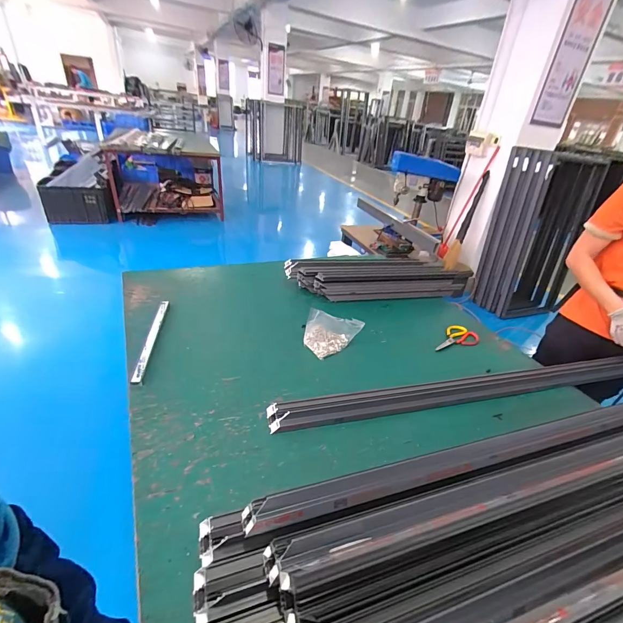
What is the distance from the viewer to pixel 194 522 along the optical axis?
23.44 inches

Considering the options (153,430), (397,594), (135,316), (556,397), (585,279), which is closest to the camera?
(397,594)

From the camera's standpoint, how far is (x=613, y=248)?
1.163 m

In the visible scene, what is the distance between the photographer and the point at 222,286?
1354 mm

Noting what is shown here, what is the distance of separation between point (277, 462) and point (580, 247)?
131.9 centimetres

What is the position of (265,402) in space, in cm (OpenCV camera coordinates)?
(-11.7, 23.4, 85.9)

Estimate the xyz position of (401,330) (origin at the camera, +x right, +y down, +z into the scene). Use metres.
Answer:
(0.327, 0.072, 1.216)

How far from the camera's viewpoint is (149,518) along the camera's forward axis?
1.951 ft

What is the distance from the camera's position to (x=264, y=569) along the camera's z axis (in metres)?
0.509

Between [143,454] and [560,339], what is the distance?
157.1 centimetres

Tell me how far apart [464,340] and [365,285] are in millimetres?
430

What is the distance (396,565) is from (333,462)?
24.6cm

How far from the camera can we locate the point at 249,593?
49.3 centimetres

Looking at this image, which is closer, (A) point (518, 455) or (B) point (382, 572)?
(B) point (382, 572)

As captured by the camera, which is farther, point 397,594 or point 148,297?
point 148,297

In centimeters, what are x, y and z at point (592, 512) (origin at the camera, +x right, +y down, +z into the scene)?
(53.9, 38.7, 60.2)

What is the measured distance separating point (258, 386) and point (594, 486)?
775 millimetres

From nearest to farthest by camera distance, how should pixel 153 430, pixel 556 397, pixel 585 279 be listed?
pixel 153 430 < pixel 556 397 < pixel 585 279

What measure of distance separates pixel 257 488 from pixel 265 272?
929mm

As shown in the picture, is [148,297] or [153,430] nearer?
[153,430]

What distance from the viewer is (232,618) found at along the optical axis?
0.471 metres

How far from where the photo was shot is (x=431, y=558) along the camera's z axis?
0.516 metres

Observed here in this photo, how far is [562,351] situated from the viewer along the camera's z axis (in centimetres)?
138.1
